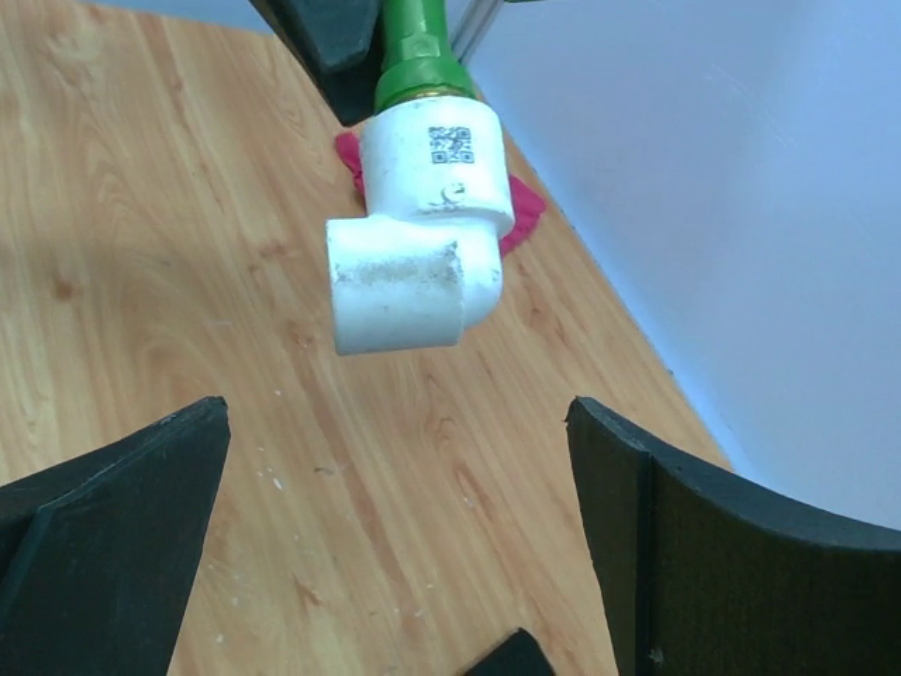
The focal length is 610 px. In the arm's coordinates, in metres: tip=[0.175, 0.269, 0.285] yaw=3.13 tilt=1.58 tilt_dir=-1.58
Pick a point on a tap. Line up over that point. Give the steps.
Tap: at (413, 42)
Where the gripper would land: (170, 655)
Offset right in the image ≈ -0.025 m, ignoring height (the point only appears right of the landing spot because of the viewpoint)
Offset up in the image ≈ 0.075 m
Image right, in the arm's axes = (cos(yaw), sin(yaw)) = (cos(3.13), sin(3.13)) = (-1.000, 0.012)
Image up, in the arm's axes = (-sin(yaw), cos(yaw)) = (-0.012, -1.000)
Move = offset right × image right + offset up × image up = -0.025 × (-1.000, 0.012) + 0.075 × (-0.012, -1.000) = (0.024, -0.075) m
New position = tip + move = (0.175, 0.269) + (0.024, -0.075) = (0.199, 0.194) m
Distance to move = √(0.024² + (-0.075)²) = 0.079 m
Lined up before moving (within 0.02 m)? 0.079 ≥ 0.02, so no
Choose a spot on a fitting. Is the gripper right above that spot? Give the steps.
Fitting: at (417, 241)
Where the gripper would land: (170, 655)
Offset right in the image ≈ -0.011 m, ignoring height (the point only appears right of the landing spot because of the viewpoint)
Offset up in the image ≈ 0.026 m
Image right, in the arm's axes = (cos(yaw), sin(yaw)) = (cos(3.13), sin(3.13)) = (-1.000, 0.012)
Image up, in the arm's axes = (-sin(yaw), cos(yaw)) = (-0.012, -1.000)
Move = offset right × image right + offset up × image up = -0.011 × (-1.000, 0.012) + 0.026 × (-0.012, -1.000) = (0.011, -0.026) m
New position = tip + move = (0.175, 0.269) + (0.011, -0.026) = (0.186, 0.243) m
Distance to move = √(0.011² + (-0.026)²) = 0.028 m
Lined up (within 0.02 m)? 0.028 ≥ 0.02, so no
